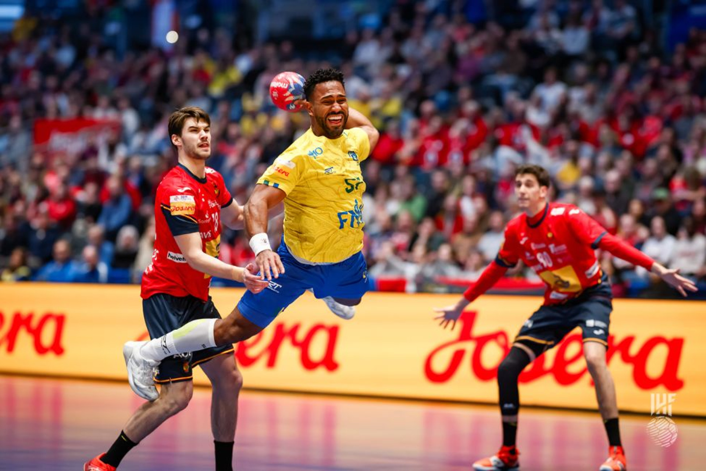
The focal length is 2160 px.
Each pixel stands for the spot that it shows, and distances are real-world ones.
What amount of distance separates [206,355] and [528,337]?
3.70 metres

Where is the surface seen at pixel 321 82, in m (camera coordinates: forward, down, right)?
(15.41, -1.09, -0.23)

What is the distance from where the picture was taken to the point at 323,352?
1085 inches

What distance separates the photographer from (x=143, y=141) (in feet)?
149

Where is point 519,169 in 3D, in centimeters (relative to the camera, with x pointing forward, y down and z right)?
(1814, -56, 140)

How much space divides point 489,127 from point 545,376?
1202cm

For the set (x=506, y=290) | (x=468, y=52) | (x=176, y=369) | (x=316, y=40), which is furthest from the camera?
(x=316, y=40)

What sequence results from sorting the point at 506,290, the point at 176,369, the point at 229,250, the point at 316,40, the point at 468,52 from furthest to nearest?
the point at 316,40 → the point at 468,52 → the point at 229,250 → the point at 506,290 → the point at 176,369

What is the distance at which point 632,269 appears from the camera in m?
28.0

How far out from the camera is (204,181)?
51.1 ft

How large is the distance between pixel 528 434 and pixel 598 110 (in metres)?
15.3

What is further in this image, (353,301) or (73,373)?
(73,373)

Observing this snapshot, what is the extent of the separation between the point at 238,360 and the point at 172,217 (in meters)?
13.7

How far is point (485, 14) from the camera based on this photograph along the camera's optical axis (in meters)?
43.9

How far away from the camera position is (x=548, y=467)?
17.6 meters

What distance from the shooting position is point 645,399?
938 inches

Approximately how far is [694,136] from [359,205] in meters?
17.3

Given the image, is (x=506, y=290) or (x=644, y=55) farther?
(x=644, y=55)

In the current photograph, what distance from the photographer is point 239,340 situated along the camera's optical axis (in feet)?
49.6

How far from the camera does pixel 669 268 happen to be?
2786 centimetres

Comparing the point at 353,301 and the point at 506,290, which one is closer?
the point at 353,301

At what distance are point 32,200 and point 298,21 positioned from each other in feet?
42.8

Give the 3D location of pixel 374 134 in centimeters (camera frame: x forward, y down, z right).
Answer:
(1662, -77, 17)
